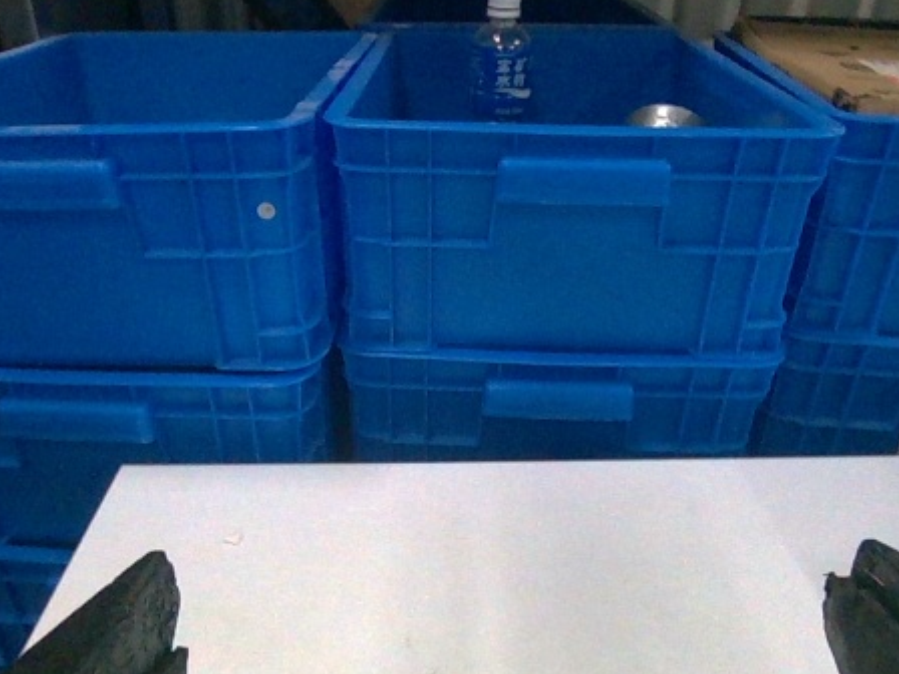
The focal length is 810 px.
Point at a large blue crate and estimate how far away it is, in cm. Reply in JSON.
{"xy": [574, 229], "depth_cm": 51.7}
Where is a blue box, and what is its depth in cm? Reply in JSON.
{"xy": [17, 450], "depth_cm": 56.0}
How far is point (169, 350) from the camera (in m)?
0.528
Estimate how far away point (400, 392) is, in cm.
58.3
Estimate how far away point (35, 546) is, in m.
0.614
